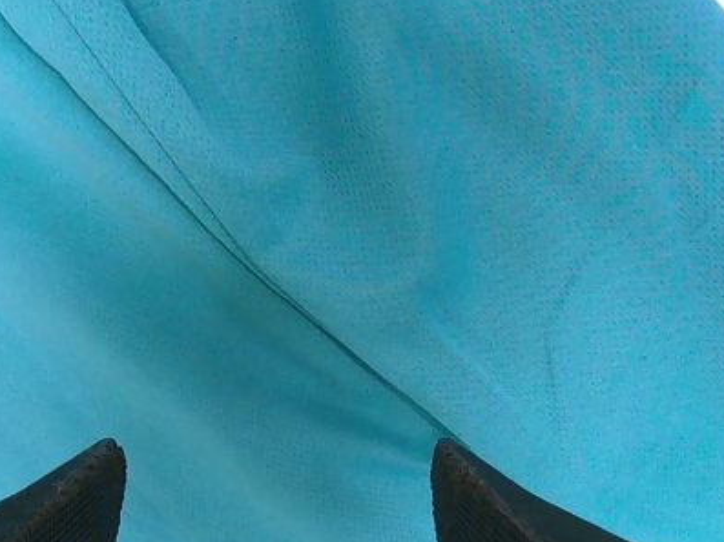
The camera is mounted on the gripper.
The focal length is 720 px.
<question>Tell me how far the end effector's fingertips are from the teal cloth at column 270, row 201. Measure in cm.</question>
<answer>6.6 cm</answer>
